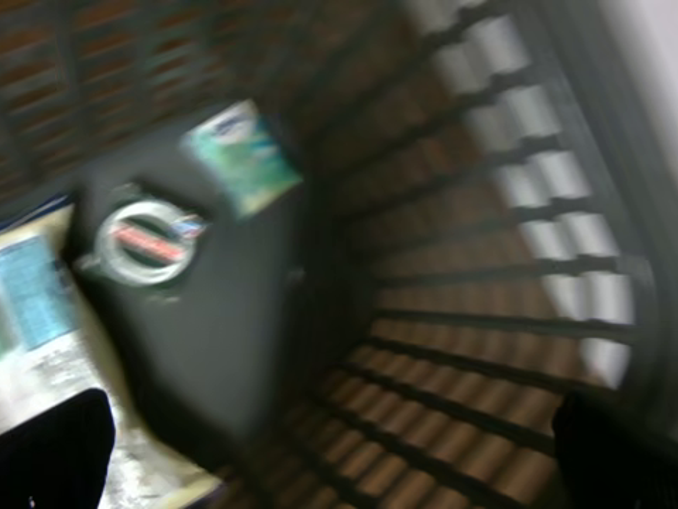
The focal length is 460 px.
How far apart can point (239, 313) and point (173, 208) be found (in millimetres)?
98

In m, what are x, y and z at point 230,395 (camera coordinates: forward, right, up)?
(0.361, -0.086, -0.111)

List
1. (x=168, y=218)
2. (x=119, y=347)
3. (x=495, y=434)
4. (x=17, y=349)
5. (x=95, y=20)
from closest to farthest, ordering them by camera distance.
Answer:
(x=95, y=20), (x=495, y=434), (x=17, y=349), (x=119, y=347), (x=168, y=218)

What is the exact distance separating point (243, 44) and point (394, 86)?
10.4 centimetres

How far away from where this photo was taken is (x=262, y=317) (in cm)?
38.2

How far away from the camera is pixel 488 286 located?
285 mm

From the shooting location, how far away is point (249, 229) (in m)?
0.382

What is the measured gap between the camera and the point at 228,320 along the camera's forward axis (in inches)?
14.51

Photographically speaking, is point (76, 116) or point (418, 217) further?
point (418, 217)

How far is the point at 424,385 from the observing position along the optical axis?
0.283 meters

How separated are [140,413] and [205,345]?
2.60 inches

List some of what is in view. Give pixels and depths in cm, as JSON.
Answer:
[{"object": "small green-and-white packet", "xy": [239, 157], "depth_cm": 37.0}, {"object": "round silver-and-red label", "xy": [151, 243], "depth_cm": 33.9}]

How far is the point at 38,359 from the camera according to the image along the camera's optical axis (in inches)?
11.23

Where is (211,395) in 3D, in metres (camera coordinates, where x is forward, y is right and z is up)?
(0.354, -0.100, -0.110)

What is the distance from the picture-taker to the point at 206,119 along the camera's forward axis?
0.362 metres

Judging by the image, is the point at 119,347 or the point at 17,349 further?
the point at 119,347

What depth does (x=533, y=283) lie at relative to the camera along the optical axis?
259 millimetres

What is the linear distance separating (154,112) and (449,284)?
23.2cm
